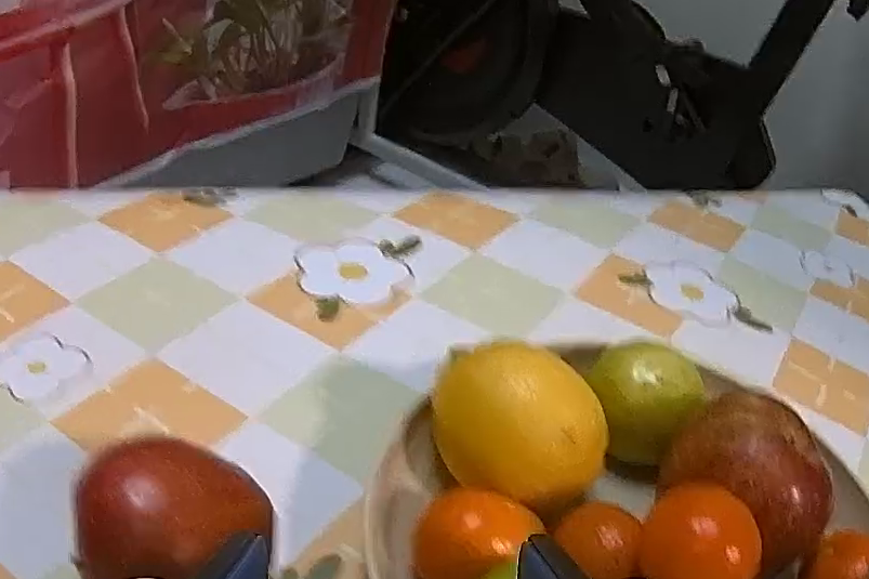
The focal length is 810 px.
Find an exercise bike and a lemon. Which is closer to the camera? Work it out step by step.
Exercise bike: at (633, 17), depth ≈ 92.0 cm
Lemon: at (519, 423), depth ≈ 25.1 cm
Compare the depths: 25.1 < 92.0
Answer: lemon
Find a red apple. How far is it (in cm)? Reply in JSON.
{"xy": [758, 477], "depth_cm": 23.1}
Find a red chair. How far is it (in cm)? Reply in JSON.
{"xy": [21, 27], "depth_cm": 74.2}
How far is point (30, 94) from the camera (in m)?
0.800
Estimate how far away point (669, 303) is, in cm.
40.1
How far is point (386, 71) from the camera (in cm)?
139.5
